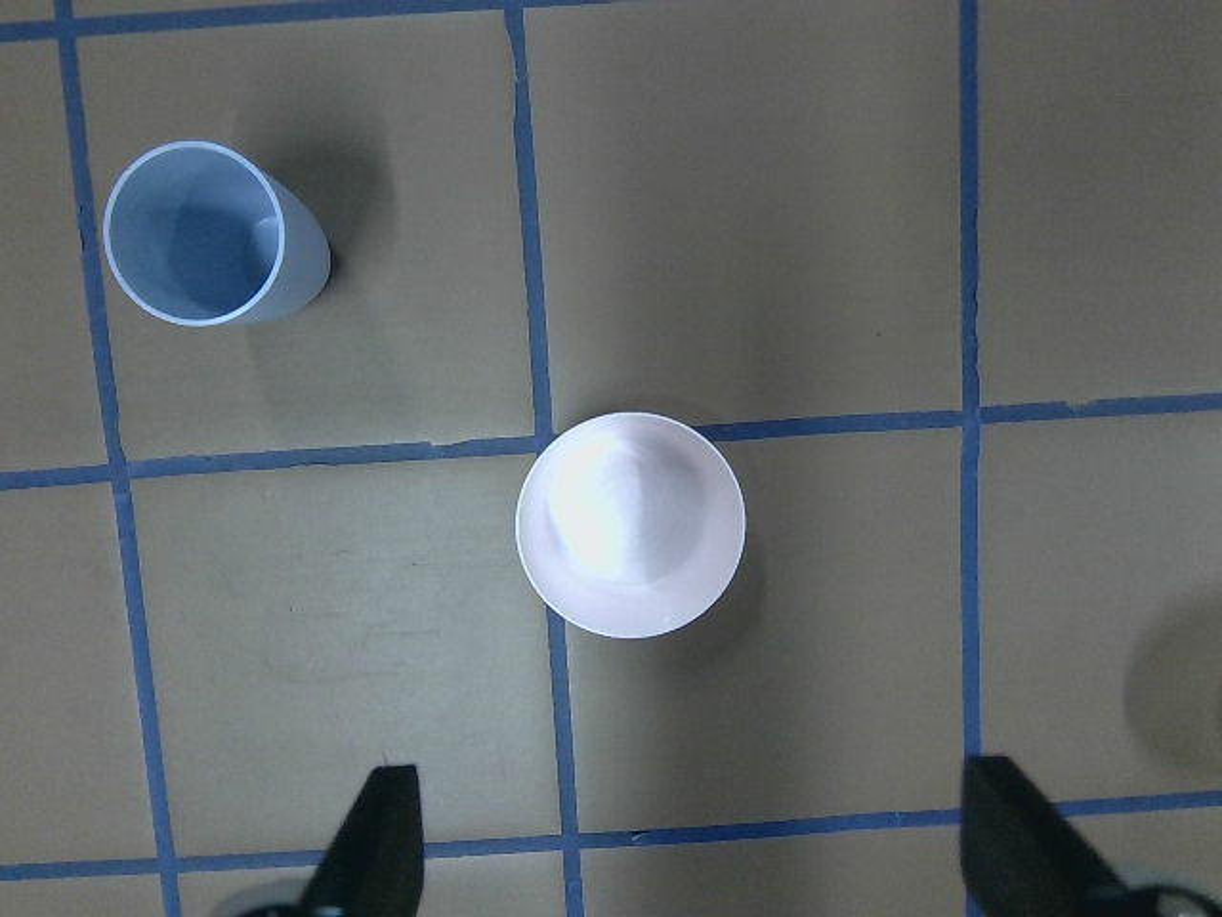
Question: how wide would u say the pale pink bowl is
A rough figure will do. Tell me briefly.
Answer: The width across the pale pink bowl works out to 12 cm.

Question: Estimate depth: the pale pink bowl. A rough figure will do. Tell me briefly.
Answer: The camera sees the pale pink bowl at a depth of 50 cm.

